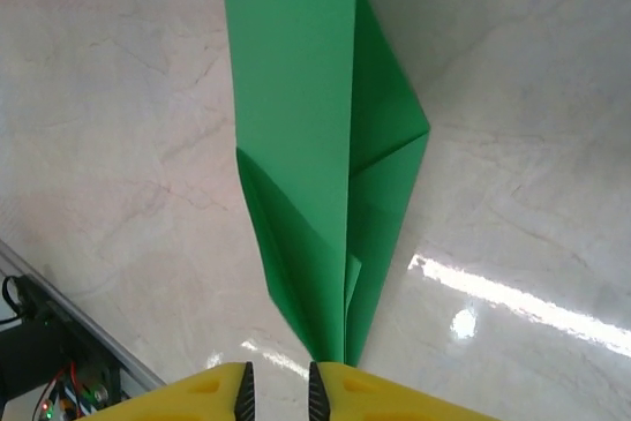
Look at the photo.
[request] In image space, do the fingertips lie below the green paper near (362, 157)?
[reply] yes
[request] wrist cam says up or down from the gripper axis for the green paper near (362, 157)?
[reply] up
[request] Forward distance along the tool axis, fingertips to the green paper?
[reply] ~9.9 centimeters
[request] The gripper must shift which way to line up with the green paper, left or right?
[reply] right
